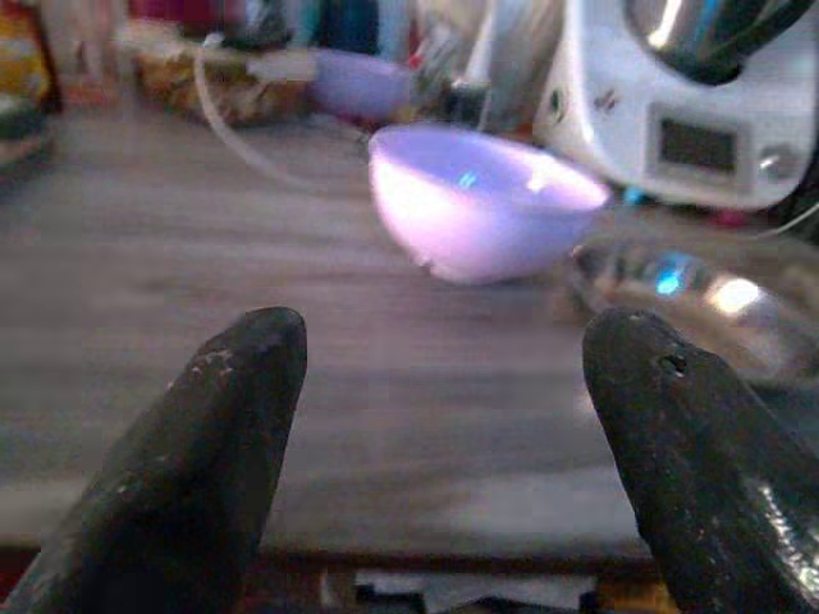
Please report the distance between the lens and the lilac bowl near [484, 210].
270 millimetres
the lilac bowl near [484, 210] how wide
124 millimetres
